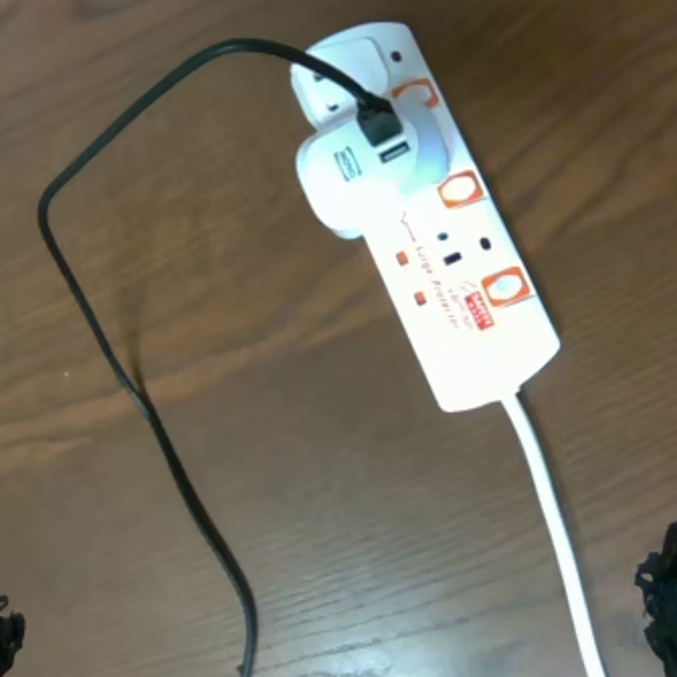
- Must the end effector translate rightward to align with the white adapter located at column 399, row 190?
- Yes.
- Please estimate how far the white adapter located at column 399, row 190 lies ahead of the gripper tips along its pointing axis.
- 234 mm.
